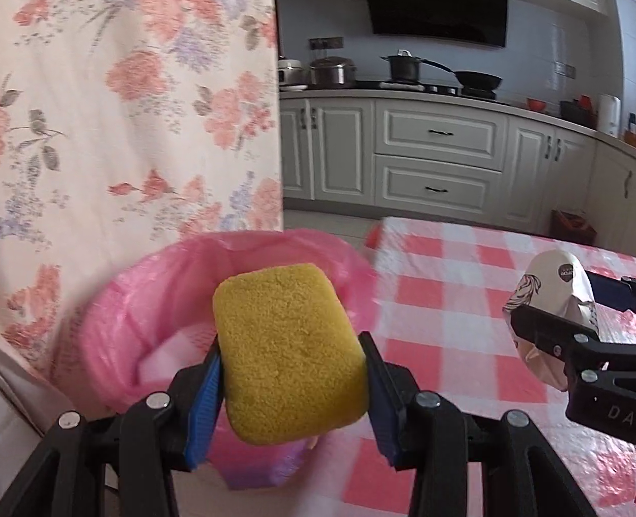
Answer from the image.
[request] Estimate how far from the lens the sponge at pixel (290, 351) is. Answer in cm. Format: JSON
[reply] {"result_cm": 10.1}
[request] What distance is the spot at (99, 57) from the camera at, in cm? Format: JSON
[reply] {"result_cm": 24.4}
[request] How far is the spot at (453, 338) from the sponge at pixel (290, 351), in cm? Format: JSON
[reply] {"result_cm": 24.9}
